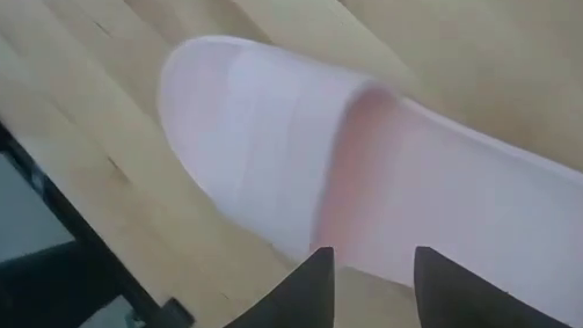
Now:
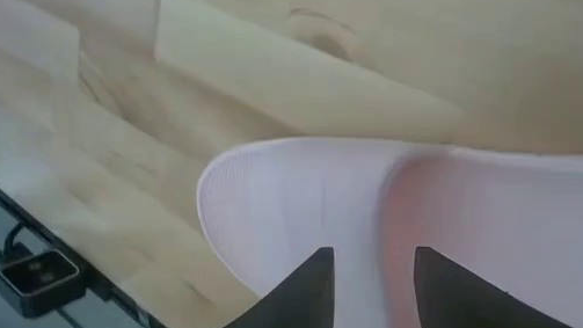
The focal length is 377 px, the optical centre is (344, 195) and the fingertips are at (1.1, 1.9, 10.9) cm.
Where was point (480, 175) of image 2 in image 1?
[415, 127]
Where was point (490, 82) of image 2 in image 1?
[443, 62]
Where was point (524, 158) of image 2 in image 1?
[451, 125]
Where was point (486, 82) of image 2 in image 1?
[440, 60]
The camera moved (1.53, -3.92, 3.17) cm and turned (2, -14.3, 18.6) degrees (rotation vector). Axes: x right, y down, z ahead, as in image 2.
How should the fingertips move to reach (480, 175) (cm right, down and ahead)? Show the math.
In image 1: (415, 127)
Lens distortion: small
With the camera's turn undone = (415, 127) rotated by (-2, 14.3, -18.6) degrees = (491, 100)
Shift in y = 100 - 175 = -75 px
Pixels from centre = 100 - 195 = -95 px
Depth = (focal length × move down - pixels from centre × move ahead) / shift = (377 × (-3.92) - (-95) × 3.17) / (-75) = (-1477.84 - (-301.15)) / (-75) = -1176.69 / (-75) = 15.7 cm
Right of the camera = (x - centre x) × depth / focal length = (480 - 344) × 15.7 / 377 = 5.7 cm
Down from the camera = (y - centre y) × depth / focal length = (175 - 195) × 15.7 / 377 = -0.8 cm
Offset = (right, down, depth) - fingertips = (5.7, -0.8, 15.7) - (1.1, 1.9, 10.9) = (4.6, -2.7, 4.8) cm
Is that point where the fingertips would close? no
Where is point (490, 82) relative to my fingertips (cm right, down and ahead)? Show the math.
In image 1: (443, 62)
Lens distortion: small
With the camera's turn undone = (443, 62) rotated by (-2, 14.3, -18.6) degrees = (497, 23)
Shift in y = 23 - 82 = -59 px
Pixels from centre = 23 - 195 = -172 px
Depth = (focal length × move down - pixels from centre × move ahead) / shift = (377 × (-3.92) - (-172) × 3.17) / (-59) = (-1477.84 - (-545.24)) / (-59) = -932.6 / (-59) = 15.8 cm
Right of the camera = (x - centre x) × depth / focal length = (490 - 344) × 15.8 / 377 = 6.1 cm
Down from the camera = (y - centre y) × depth / focal length = (82 - 195) × 15.8 / 377 = -4.7 cm
Offset = (right, down, depth) - fingertips = (6.1, -4.7, 15.8) - (1.1, 1.9, 10.9) = (5.0, -6.6, 4.9) cm
Is that point where the fingertips would close? no
